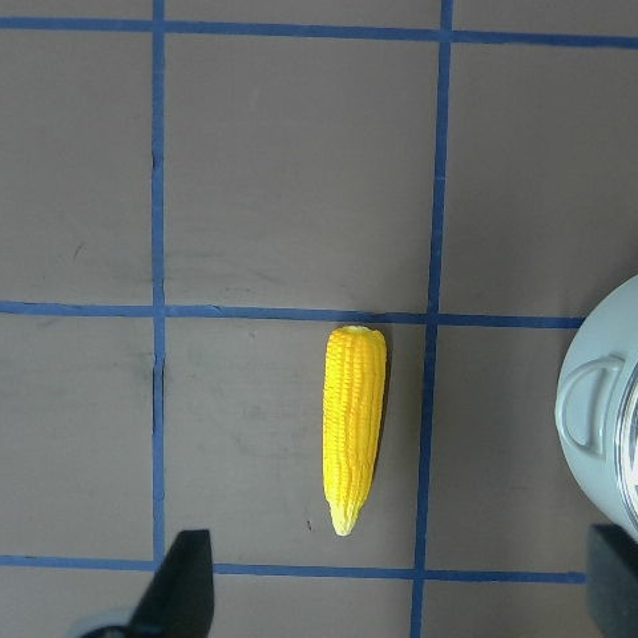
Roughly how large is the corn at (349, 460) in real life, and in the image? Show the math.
Physical size ≈ 18.2 cm
Opposite edges: (344, 535), (358, 327)
Apparent size = √((358 - 344)² + (535 - 327)²) = 208 px
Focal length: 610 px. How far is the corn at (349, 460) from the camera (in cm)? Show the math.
Distance = focal length × physical size / apparent size = 610 × 18.2 / 208 = 53.4 cm
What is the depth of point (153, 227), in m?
0.532
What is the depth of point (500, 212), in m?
0.530
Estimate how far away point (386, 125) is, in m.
0.522
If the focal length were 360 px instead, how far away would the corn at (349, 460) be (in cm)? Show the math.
Distance = focal length × physical size / apparent size = 360 × 18.2 / 208 = 31.5 cm
